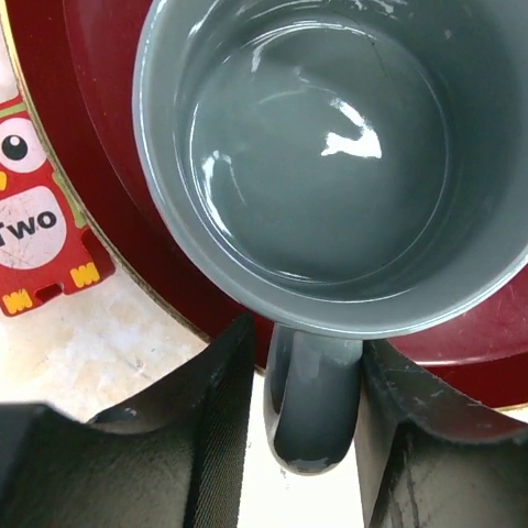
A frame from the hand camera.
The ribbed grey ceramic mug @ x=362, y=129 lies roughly 2.5 inches from the fingertips.
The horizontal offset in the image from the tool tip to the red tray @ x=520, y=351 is 3.7 inches to the right.
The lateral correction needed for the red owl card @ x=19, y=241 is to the left.
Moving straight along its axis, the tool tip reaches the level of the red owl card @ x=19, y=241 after 1.1 inches.
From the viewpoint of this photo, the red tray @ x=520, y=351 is 7.8 inches away.
